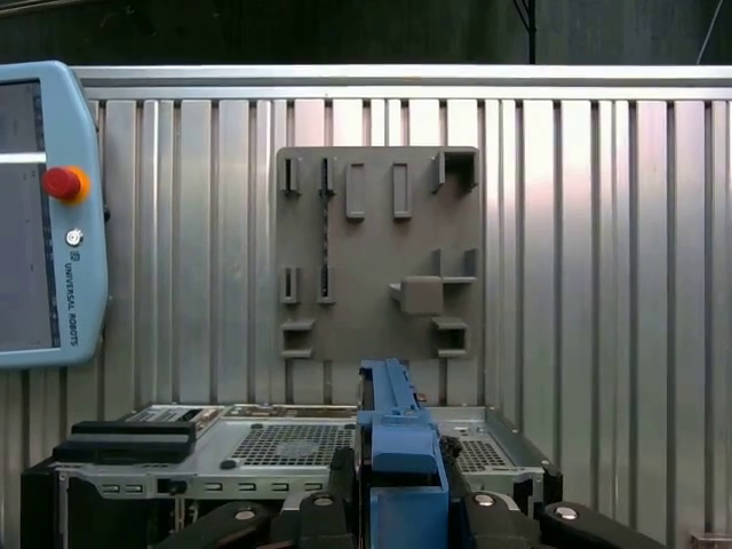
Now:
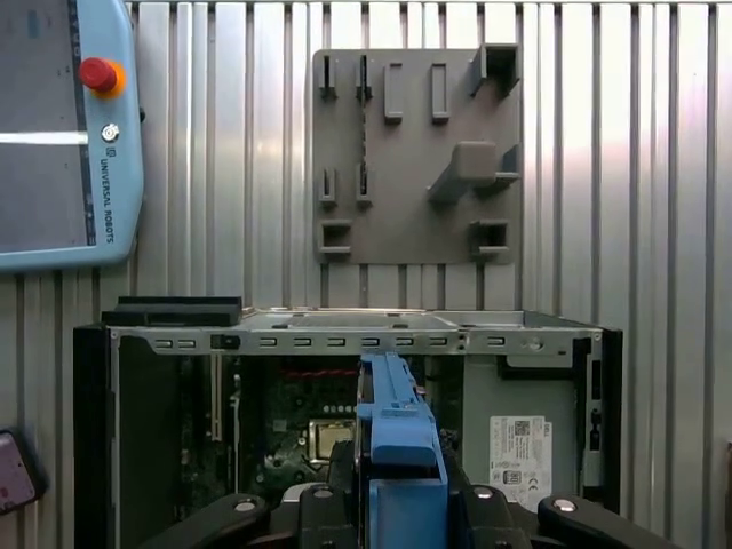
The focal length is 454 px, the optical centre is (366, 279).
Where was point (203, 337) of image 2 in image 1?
[149, 482]
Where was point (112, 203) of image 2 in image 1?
[76, 306]
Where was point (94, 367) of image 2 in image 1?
[42, 510]
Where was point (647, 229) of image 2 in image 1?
[609, 322]
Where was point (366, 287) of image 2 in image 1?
[330, 381]
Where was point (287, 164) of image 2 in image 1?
[252, 257]
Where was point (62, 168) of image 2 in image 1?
[27, 269]
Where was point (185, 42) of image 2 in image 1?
[151, 139]
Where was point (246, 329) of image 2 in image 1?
[193, 472]
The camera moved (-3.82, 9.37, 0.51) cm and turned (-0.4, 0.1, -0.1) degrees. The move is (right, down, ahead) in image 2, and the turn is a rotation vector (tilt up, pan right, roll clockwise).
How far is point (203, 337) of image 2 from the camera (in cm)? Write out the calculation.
In image 1: (149, 482)
Lens distortion: small
Without the rotation = (149, 482) rotated by (0.4, -0.1, 0.1) degrees = (148, 478)
Disparity in y = 478 - 337 = 141 px
Pixels from centre = 478 - 279 = 199 px
Depth = (focal length * move down - pixels from centre * move ahead) / disparity = (454 * 9.37 - 199 * 0.51) / 141 = (4253.98 - 101.49) / 141 = 4152.49 / 141 = 29.5 cm
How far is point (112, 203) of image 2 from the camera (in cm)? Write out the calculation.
In image 1: (76, 306)
Lens distortion: small
Without the rotation = (76, 306) rotated by (0.4, -0.1, 0.1) degrees = (75, 302)
Disparity in y = 302 - 203 = 99 px
Pixels from centre = 302 - 279 = 23 px
Depth = (focal length * move down - pixels from centre * move ahead) / disparity = (454 * 9.37 - 23 * 0.51) / 99 = (4253.98 - 11.73) / 99 = 4242.25 / 99 = 42.9 cm
